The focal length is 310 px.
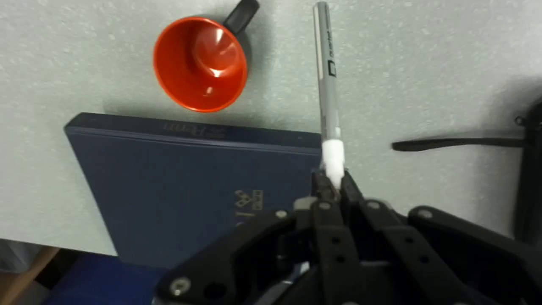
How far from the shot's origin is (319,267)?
8.7 cm

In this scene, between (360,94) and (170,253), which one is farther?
(170,253)

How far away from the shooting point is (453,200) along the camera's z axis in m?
0.443

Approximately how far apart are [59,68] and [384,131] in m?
0.420

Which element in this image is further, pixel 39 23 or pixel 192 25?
pixel 39 23

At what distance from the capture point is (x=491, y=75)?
0.351 m

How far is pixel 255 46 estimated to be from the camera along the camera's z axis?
358mm

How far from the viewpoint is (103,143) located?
0.356 m

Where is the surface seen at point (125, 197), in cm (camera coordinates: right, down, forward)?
(-19.3, 5.8, 41.0)

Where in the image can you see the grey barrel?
(326, 89)

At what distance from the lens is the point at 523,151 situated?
0.393 m

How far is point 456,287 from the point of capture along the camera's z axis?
7.5cm

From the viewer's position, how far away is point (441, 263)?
8.7 cm

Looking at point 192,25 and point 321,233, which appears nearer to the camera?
point 321,233

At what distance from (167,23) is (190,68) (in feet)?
0.186

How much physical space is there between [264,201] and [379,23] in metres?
0.246

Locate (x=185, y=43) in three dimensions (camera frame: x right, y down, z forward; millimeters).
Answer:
(-93, -118, 334)

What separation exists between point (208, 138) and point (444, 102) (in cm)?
28.1
